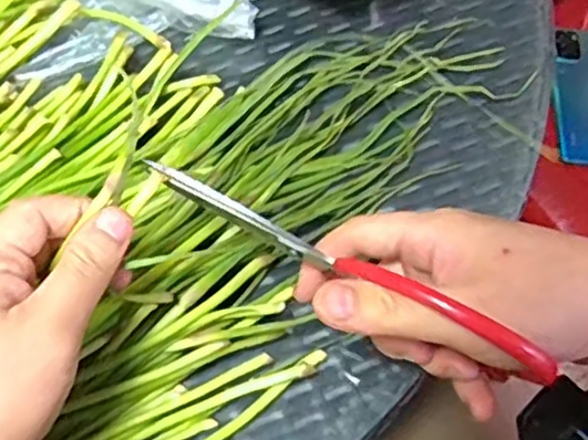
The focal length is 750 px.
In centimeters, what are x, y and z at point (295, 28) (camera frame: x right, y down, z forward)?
(0.1, -12.5, 48.0)

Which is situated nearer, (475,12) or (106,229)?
(106,229)

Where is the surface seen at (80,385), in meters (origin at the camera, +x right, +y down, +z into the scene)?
(-0.103, 0.079, 0.364)

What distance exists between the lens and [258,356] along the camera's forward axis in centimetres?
38.2

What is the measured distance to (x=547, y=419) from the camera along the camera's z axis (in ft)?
1.06

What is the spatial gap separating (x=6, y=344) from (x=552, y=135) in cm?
54.7

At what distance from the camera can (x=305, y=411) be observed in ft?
1.25

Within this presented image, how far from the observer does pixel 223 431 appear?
374 millimetres

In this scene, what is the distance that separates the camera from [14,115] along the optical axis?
445 mm

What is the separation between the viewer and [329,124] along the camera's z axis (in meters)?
0.44

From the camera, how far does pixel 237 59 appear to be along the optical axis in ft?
1.57

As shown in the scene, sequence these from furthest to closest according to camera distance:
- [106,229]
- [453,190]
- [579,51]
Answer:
[579,51]
[453,190]
[106,229]

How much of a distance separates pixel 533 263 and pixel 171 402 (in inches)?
7.43

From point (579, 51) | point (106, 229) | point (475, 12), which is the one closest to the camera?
point (106, 229)

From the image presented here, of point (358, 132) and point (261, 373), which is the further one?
point (358, 132)

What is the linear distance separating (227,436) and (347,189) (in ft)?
0.48

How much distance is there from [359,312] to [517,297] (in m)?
0.06

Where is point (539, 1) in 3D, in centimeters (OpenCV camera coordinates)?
(15.9, -14.1, 47.4)

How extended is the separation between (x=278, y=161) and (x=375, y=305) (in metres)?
0.15

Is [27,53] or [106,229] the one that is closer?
[106,229]

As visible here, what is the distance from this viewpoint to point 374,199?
1.370 feet

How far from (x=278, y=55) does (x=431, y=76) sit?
0.321ft

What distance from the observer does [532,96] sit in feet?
1.45
